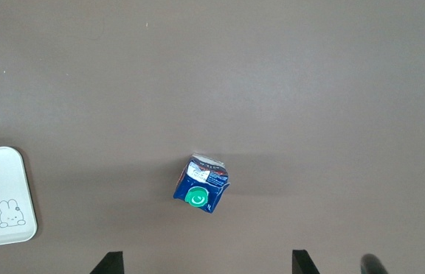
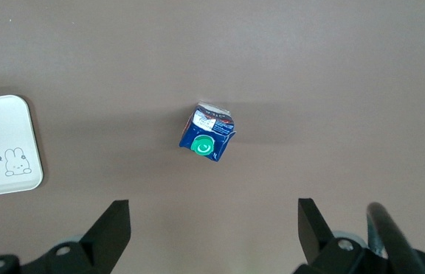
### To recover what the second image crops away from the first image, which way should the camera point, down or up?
up

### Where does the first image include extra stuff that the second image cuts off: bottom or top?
top

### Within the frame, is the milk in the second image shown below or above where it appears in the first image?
above

